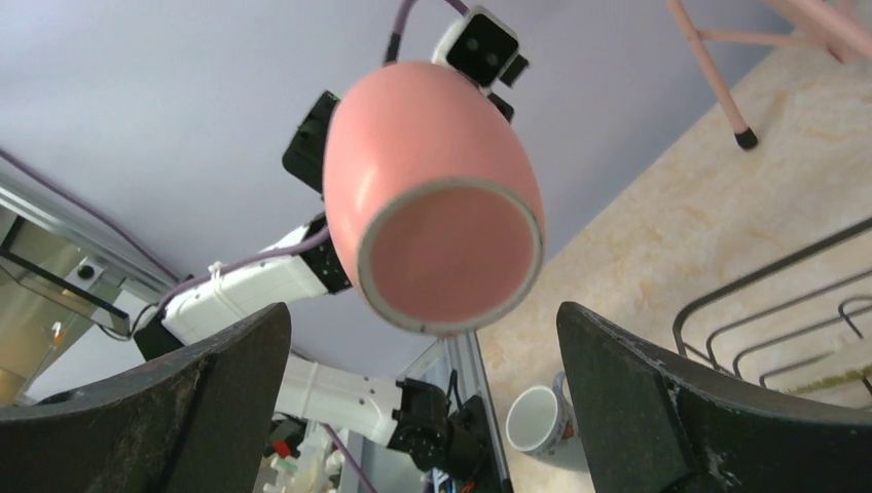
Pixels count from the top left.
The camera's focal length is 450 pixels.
Is the gap between the fingertips and the dish rack at x=758, y=329 smaller than 30 cm? Format: JSON
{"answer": false}
How far does the TCP still need to travel forward to reach the level of the white cup at x=543, y=437, in centimeters? Format: JSON
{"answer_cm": 6.2}
Sideways move to line up with the white cup at x=543, y=437, please. [centimeters] Format: JSON Count right as positive.
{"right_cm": 11.1}
